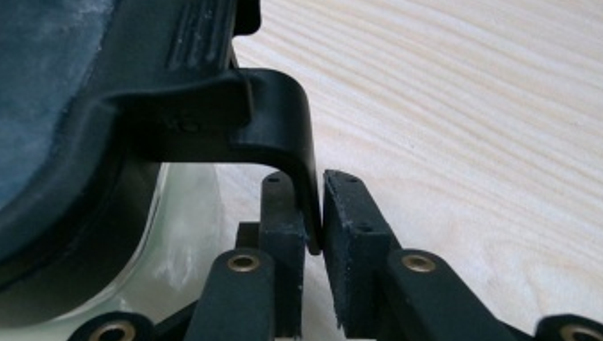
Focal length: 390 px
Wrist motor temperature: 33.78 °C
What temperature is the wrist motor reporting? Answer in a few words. 33.78 °C
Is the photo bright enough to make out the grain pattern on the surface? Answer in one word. Yes
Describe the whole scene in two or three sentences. A two-fingered gripper reaches in from the bottom of the view, with a thin, curved piece of a dark object between its fingertips. The dark object has rounded corners and sits at the left, with something pale and translucent beneath it. The surface behind them is light, with a wood grain pattern.
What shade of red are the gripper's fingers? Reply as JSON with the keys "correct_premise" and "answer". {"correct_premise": false, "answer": "The gripper's fingers are black, not red."}
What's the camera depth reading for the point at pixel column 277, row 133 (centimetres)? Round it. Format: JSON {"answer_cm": 7}
